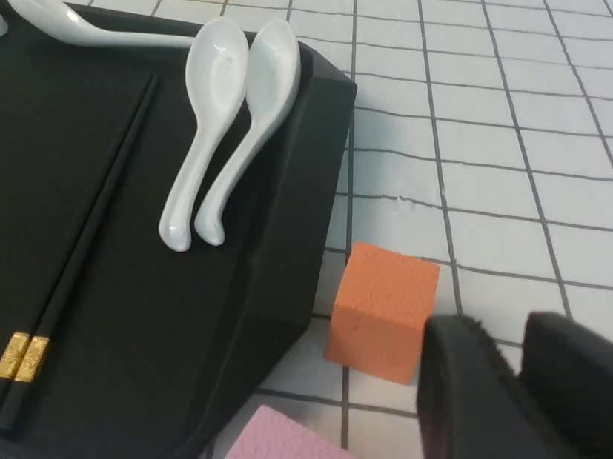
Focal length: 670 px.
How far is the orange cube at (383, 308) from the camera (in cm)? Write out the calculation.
Actual size ≈ 4.9 cm
Edge pixels: (364, 373), (399, 254)
Size in the image = √((399 - 364)² + (373 - 254)²) = 124 px
Depth = focal length · actual size / size in the image = 670 · 4.9 / 124 = 26.5 cm
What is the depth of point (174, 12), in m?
0.495
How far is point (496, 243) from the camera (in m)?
0.326
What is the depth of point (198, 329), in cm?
28.0
